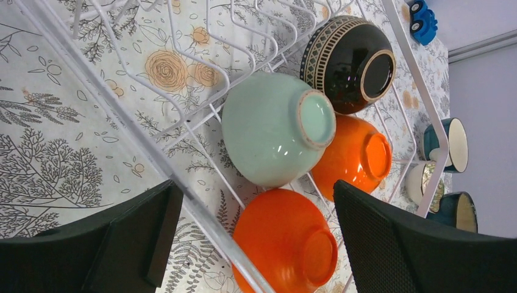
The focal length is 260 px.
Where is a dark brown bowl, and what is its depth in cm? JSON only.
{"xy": [350, 58], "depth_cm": 25.2}
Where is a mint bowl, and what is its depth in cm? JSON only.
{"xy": [274, 128], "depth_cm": 21.6}
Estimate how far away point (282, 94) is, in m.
0.22
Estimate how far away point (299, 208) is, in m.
0.24
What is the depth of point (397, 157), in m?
0.50
